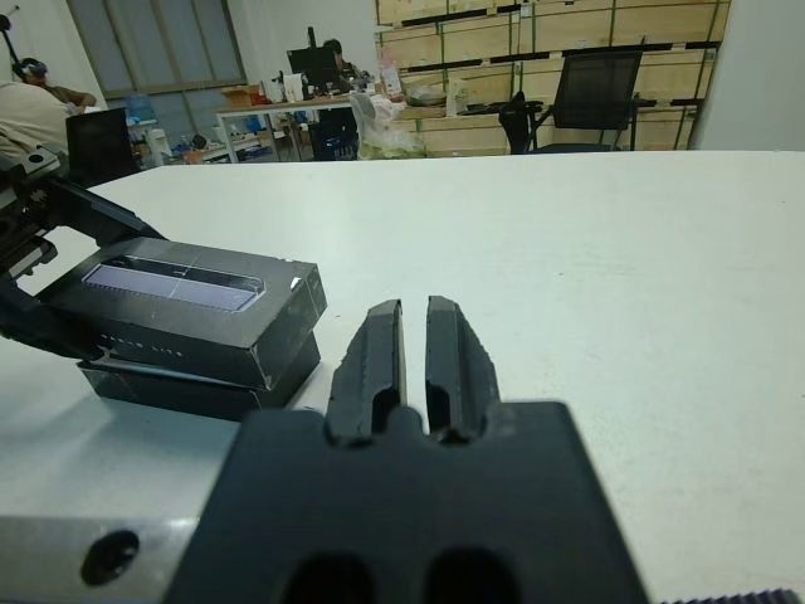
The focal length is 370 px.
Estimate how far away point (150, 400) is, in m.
0.175
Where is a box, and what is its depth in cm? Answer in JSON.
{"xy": [222, 315], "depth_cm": 15.1}
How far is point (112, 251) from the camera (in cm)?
18.2
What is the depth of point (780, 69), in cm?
164.2
